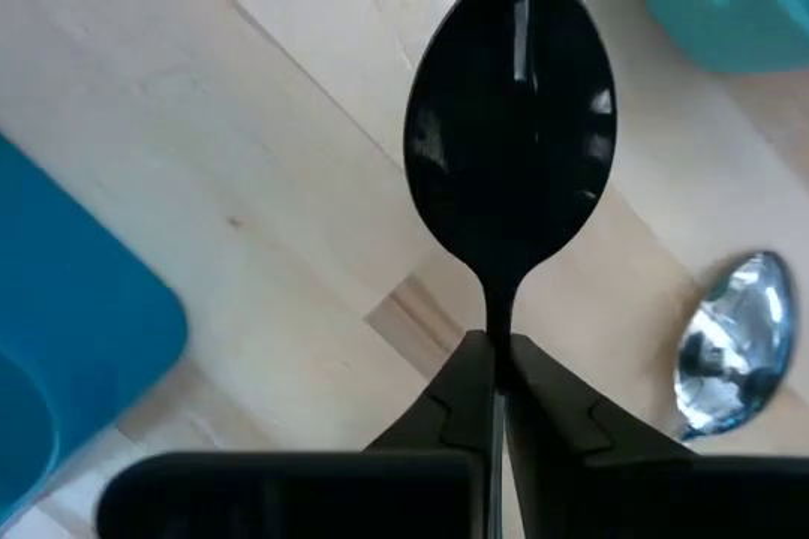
the silver spoon at column 737, row 343 long side ... 5.9 centimeters
the silver spoon at column 737, row 343 or the black spoon at column 513, row 126 nearer camera ... the black spoon
the silver spoon at column 737, row 343 measured width ... 3.6 centimeters
